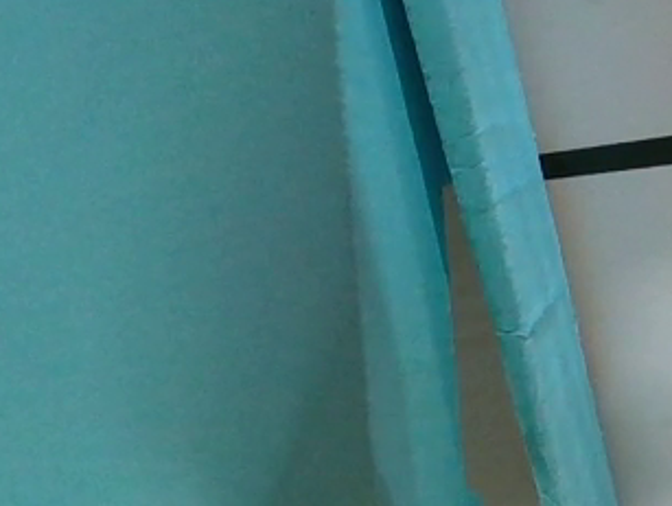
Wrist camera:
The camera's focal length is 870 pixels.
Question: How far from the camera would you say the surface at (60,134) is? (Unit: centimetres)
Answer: Around 12.5 centimetres.

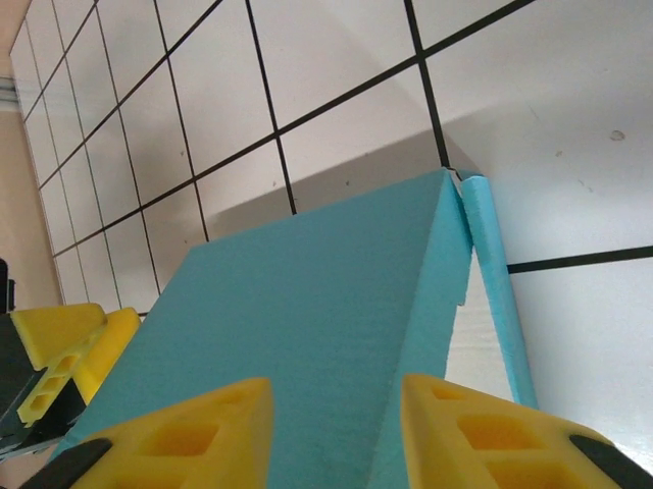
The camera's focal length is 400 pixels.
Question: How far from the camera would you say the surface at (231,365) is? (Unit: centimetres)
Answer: Around 16.3 centimetres.

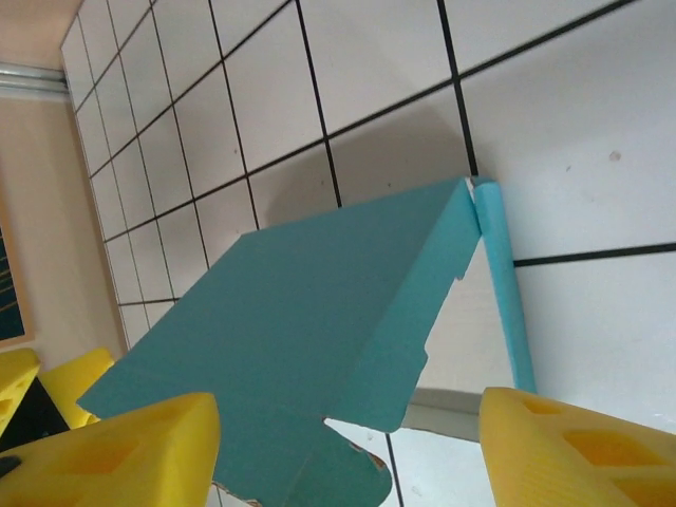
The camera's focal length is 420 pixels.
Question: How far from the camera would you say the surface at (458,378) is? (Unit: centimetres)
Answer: Around 24.7 centimetres.

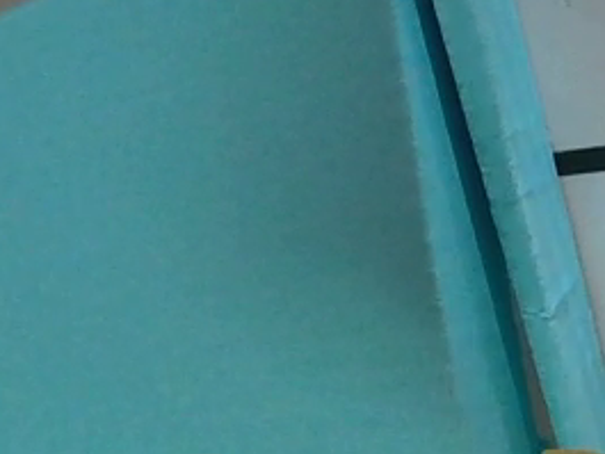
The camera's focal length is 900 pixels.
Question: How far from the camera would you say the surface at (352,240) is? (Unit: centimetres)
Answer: Around 11.9 centimetres.

